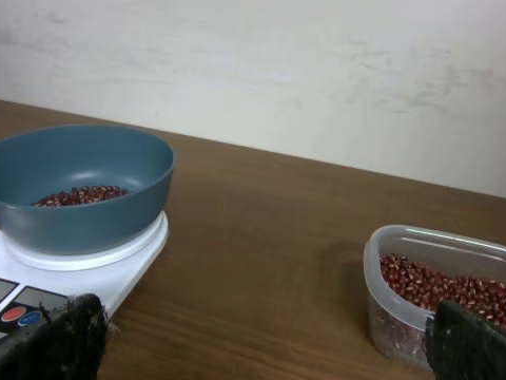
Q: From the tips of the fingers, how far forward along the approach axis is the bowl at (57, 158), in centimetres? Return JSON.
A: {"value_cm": 27.5}
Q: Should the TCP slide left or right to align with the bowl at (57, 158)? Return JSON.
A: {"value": "left"}
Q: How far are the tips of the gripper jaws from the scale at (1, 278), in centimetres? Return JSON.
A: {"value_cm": 29.8}
